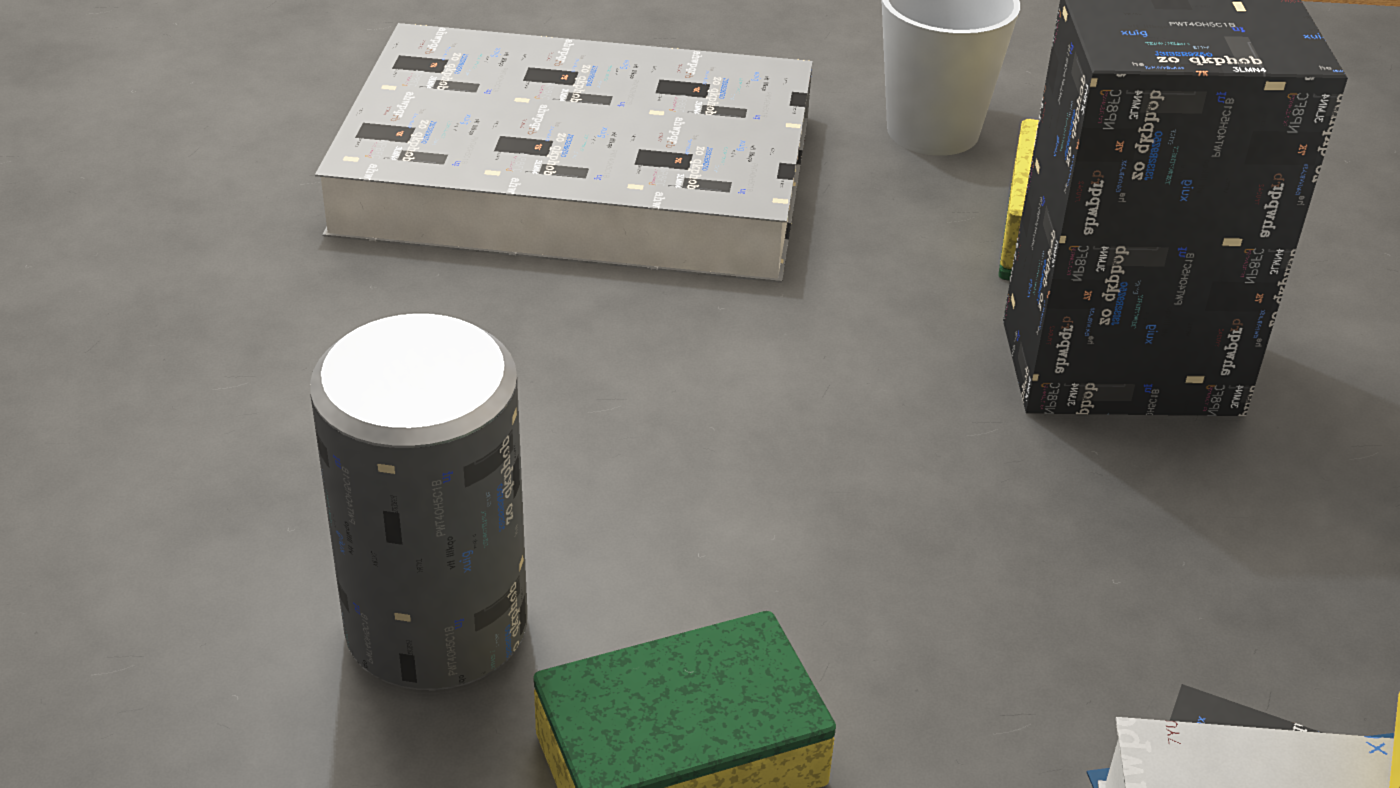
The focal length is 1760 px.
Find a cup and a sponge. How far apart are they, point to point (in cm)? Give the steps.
Cup: pixel (942, 69), depth ≈ 86.7 cm
Sponge: pixel (688, 713), depth ≈ 57.7 cm
Gap in the image plane ≈ 29.1 cm
Depth gap = 86.7 − 57.7 = 29.0 cm
Distance = √(gap in the image plane² + depth gap²) = √(29.1² + 29.0²) = 41.1 cm
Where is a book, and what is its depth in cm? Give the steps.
Pixel: (573, 152)
Opposite edges: (342, 125), (798, 171)
Apparent size = √((798 − 342)² + (171 − 125)²) = 458 px
True size ≈ 21.9 cm
Distance = focal length × true size / apparent size = 1760 × 21.9 / 458 = 84.2 cm
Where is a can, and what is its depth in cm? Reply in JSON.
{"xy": [424, 498], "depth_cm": 55.9}
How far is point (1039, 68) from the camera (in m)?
0.980
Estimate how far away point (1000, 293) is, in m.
0.816
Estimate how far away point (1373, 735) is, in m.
0.597
